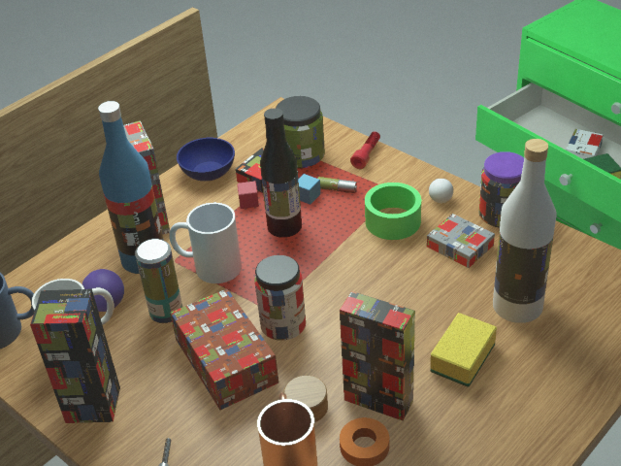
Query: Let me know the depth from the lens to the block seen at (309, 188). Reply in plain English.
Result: Judging by eye, the block seen at (309, 188) is 5.4 feet from the camera.
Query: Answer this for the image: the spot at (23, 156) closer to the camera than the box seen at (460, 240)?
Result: No
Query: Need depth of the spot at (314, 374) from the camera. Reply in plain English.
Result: The range from the camera to the spot at (314, 374) is 4.6 feet.
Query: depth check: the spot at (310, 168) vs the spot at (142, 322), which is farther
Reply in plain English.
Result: Of the spot at (310, 168) and the spot at (142, 322), the more remote from the camera is the spot at (310, 168).
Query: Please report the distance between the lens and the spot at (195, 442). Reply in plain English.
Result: Looking through the camera, the spot at (195, 442) is about 4.3 feet away.
